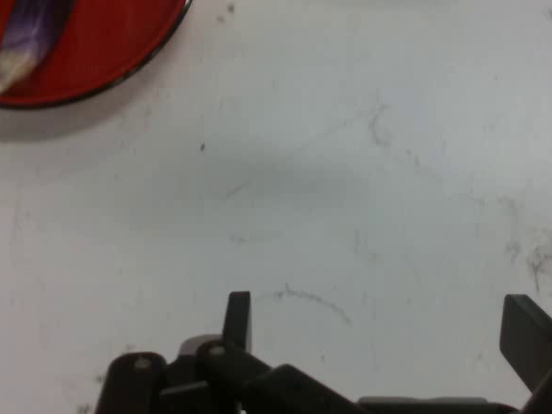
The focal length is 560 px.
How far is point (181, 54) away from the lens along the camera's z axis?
0.44 metres

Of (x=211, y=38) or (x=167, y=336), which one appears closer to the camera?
(x=167, y=336)

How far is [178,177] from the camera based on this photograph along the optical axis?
1.363ft

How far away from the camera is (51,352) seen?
0.39 m

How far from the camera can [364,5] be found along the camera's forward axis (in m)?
0.44

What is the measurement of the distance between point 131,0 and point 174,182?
15.1 cm

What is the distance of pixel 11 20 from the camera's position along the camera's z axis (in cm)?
42.0

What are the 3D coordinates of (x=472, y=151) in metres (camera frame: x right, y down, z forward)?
(0.140, -0.040, 0.405)

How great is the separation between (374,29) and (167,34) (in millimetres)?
155

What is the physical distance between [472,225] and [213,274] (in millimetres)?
183

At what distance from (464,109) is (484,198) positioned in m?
0.07

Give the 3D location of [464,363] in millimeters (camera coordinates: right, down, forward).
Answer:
(123, 102, 371)

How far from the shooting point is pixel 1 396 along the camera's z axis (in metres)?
0.39

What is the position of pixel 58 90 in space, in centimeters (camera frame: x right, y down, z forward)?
(-16.1, -8.6, 42.3)

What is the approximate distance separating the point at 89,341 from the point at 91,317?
1.6cm

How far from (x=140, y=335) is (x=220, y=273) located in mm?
68

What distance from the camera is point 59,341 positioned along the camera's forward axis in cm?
39.4

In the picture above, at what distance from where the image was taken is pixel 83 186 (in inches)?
16.48

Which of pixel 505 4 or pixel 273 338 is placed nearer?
pixel 273 338

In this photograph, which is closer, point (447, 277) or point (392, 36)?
point (447, 277)

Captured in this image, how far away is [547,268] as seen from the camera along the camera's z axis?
383 millimetres
